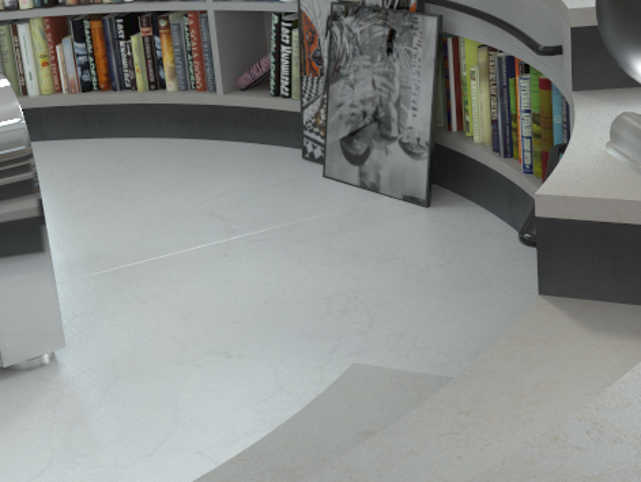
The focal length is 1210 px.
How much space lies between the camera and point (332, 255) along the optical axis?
10.5ft

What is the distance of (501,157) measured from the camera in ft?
10.8

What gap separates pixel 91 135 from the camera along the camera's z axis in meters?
4.57

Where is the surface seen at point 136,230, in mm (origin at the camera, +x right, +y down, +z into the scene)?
(-540, -30, 3523)

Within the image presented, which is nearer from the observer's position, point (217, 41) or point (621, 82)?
point (621, 82)

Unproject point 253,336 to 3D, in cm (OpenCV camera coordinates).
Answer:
(-15, 22, 276)

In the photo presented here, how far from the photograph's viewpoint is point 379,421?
6.56ft

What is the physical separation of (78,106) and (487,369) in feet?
10.1

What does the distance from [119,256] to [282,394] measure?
100 centimetres

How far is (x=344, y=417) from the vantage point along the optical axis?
2.02 m

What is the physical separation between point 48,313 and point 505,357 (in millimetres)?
1229

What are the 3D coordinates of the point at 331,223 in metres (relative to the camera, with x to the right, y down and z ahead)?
(0.03, -0.05, 3.43)

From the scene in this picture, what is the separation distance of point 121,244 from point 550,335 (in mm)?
1825

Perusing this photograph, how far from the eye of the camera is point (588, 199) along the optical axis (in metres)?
1.90

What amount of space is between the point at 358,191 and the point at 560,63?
1137 mm

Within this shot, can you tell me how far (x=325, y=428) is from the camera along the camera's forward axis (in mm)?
1993

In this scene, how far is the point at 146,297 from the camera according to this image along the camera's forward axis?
3035 millimetres

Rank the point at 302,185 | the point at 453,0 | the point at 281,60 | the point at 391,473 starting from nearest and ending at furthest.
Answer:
the point at 391,473 < the point at 453,0 < the point at 302,185 < the point at 281,60

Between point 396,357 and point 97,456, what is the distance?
68cm

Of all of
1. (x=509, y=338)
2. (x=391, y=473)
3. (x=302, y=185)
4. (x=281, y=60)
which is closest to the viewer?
(x=391, y=473)

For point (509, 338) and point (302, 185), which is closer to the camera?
point (509, 338)

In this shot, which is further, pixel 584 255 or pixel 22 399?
pixel 22 399

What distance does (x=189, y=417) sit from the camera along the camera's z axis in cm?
243
